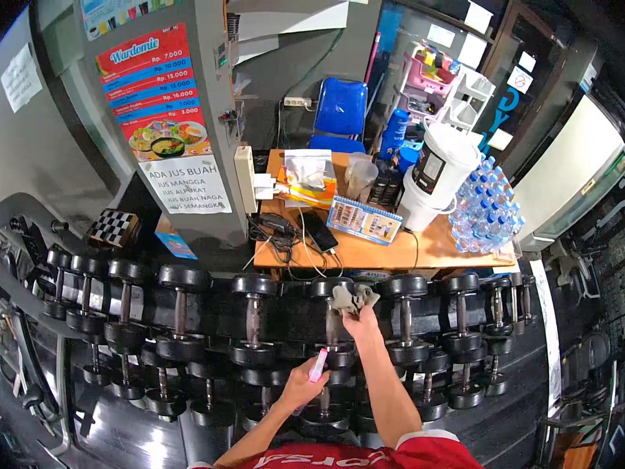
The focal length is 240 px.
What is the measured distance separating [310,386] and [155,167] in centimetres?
61.4

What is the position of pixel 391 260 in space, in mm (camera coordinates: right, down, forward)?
(280, 92, 814)

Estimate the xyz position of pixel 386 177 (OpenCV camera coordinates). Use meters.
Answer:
(0.267, -0.208, 0.824)

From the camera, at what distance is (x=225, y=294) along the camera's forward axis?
653 mm

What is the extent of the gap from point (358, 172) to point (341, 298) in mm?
497

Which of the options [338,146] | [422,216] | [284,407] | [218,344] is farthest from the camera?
[338,146]

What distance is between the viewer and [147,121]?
0.364m

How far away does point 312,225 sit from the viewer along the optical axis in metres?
0.938

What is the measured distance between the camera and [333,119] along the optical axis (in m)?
1.633

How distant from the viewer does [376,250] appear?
2.715 feet

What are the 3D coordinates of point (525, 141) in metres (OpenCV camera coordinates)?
(2.393, -1.073, 1.739)

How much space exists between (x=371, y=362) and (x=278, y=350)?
1.020 ft

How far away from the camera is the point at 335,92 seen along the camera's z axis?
1.467 metres

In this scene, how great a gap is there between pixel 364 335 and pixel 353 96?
1583 mm

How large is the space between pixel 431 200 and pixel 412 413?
0.627 meters

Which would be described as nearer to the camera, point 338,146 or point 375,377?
point 375,377

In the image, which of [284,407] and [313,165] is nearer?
[284,407]

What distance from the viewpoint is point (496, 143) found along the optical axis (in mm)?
1840

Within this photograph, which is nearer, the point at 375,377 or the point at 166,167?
the point at 375,377

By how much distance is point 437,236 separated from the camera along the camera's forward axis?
0.921m

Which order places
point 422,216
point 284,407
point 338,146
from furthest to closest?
point 338,146 > point 422,216 > point 284,407

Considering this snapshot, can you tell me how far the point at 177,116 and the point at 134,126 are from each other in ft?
0.374

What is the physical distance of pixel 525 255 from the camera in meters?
1.654
